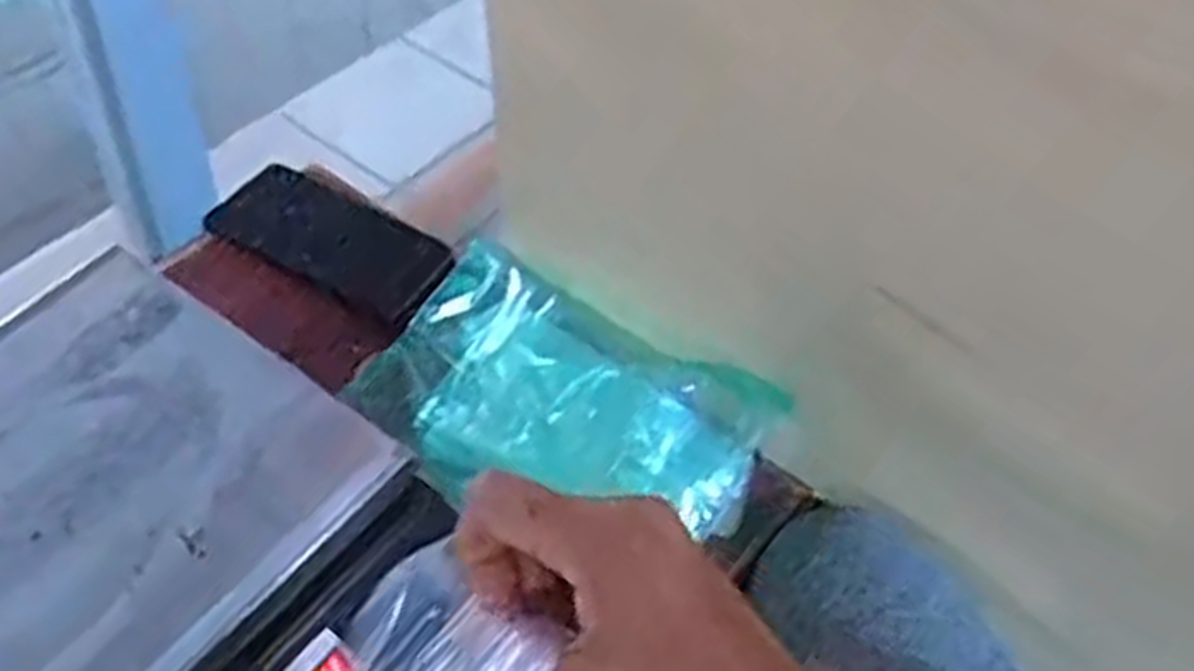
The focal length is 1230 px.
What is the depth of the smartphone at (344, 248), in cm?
84.8
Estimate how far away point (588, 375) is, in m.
0.703
